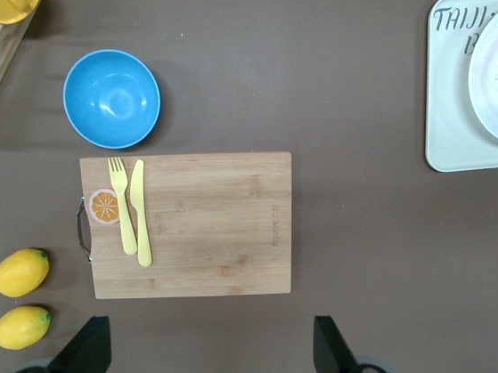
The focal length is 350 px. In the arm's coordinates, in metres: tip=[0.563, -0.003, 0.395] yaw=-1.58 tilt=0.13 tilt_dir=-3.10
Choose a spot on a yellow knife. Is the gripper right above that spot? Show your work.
Yellow knife: at (137, 180)
Where the gripper would land: (225, 179)
Offset right in the image ≈ -0.137 m
Offset up in the image ≈ 0.002 m
Image right, in the arm's axes = (cos(yaw), sin(yaw)) = (cos(-1.58), sin(-1.58)) = (-0.009, -1.000)
Image up, in the arm's axes = (-sin(yaw), cos(yaw)) = (1.000, -0.009)
Move = offset right × image right + offset up × image up = -0.137 × (-0.009, -1.000) + 0.002 × (1.000, -0.009) = (0.003, 0.137) m
Target = tip + move = (0.563, -0.003) + (0.003, 0.137) = (0.566, 0.134) m
Distance to move = √(0.003² + 0.137²) = 0.137 m
Lined up (within 0.02 m)? 0.137 ≥ 0.02, so no
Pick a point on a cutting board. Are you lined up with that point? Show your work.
Cutting board: at (218, 207)
Where the gripper would land: (225, 179)
Offset right in the image ≈ -0.013 m
Offset up in the image ≈ -0.046 m
Image right, in the arm's axes = (cos(yaw), sin(yaw)) = (cos(-1.58), sin(-1.58)) = (-0.009, -1.000)
Image up, in the arm's axes = (-sin(yaw), cos(yaw)) = (1.000, -0.009)
Move = offset right × image right + offset up × image up = -0.013 × (-0.009, -1.000) + (-0.046) × (1.000, -0.009) = (-0.046, 0.013) m
Target = tip + move = (0.563, -0.003) + (-0.046, 0.013) = (0.517, 0.010) m
Distance to move = √((-0.046)² + 0.013²) = 0.048 m
Lined up (within 0.02 m)? 0.048 ≥ 0.02, so no
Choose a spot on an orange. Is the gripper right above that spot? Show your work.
Orange: at (103, 207)
Where the gripper would land: (225, 179)
Offset right in the image ≈ -0.195 m
Offset up in the image ≈ -0.041 m
Image right, in the arm's axes = (cos(yaw), sin(yaw)) = (cos(-1.58), sin(-1.58)) = (-0.009, -1.000)
Image up, in the arm's axes = (-sin(yaw), cos(yaw)) = (1.000, -0.009)
Move = offset right × image right + offset up × image up = -0.195 × (-0.009, -1.000) + (-0.041) × (1.000, -0.009) = (-0.039, 0.195) m
Target = tip + move = (0.563, -0.003) + (-0.039, 0.195) = (0.524, 0.192) m
Distance to move = √((-0.039)² + 0.195²) = 0.199 m
Lined up (within 0.02 m)? 0.199 ≥ 0.02, so no
